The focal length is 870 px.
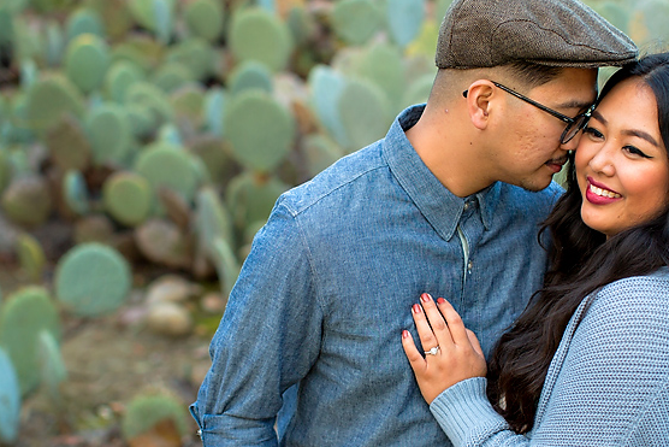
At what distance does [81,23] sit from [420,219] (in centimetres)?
611

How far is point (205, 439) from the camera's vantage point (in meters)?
1.48

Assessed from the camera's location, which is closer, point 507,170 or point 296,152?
point 507,170

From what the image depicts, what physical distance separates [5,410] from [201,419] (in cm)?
222

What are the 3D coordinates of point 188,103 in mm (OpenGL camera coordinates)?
(-954, 785, -5677)

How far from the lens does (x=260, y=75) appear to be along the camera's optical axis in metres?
5.30

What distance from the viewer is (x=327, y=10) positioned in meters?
6.85

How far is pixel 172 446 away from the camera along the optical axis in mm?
3487

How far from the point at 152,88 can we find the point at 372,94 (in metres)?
2.11

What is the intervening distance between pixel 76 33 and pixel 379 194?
6.08m

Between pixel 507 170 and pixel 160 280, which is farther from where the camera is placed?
pixel 160 280

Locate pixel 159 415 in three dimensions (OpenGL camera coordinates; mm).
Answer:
(-690, -754, -3450)

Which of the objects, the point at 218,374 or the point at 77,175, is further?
the point at 77,175

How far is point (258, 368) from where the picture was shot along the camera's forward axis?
1415mm

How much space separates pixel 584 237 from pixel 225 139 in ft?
11.4

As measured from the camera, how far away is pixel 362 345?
1.44 m

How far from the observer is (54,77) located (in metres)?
5.65

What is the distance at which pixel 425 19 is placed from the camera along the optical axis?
5997mm

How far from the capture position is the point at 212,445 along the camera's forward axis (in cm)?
147

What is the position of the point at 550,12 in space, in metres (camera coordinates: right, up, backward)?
(0.32, 0.32, -1.30)

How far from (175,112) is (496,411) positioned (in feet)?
15.0
